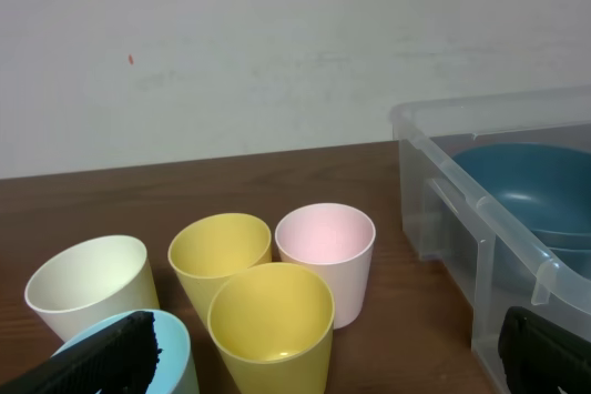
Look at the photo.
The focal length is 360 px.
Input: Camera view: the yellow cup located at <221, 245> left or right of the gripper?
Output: left
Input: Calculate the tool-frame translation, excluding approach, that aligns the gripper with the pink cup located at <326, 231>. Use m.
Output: 0.005 m to the right and 0.090 m down
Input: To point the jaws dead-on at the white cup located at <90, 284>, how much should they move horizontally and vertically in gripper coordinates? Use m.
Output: 0.182 m to the left and 0.112 m down
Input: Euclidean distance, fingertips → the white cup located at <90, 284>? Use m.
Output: about 0.263 m
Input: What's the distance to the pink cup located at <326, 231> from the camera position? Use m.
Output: about 0.314 m
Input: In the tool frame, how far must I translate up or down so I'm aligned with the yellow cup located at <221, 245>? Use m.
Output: 0.101 m down
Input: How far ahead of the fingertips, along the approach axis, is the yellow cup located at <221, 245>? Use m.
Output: about 0.193 m
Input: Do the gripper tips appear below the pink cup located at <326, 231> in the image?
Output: yes
